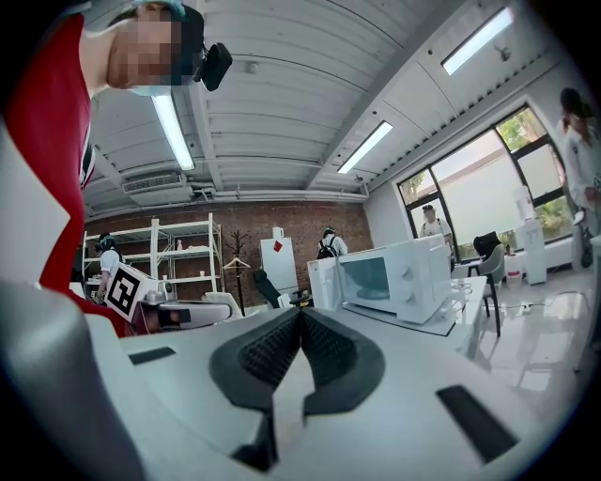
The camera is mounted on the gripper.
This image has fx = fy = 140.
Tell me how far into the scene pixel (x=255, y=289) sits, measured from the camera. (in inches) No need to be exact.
98
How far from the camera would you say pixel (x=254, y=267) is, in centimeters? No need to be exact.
263
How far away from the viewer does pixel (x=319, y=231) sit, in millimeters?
3253
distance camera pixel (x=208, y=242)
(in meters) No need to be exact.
2.46
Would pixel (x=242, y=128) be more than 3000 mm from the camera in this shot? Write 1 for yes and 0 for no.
0
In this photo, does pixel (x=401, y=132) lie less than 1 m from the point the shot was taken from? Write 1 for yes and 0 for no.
0
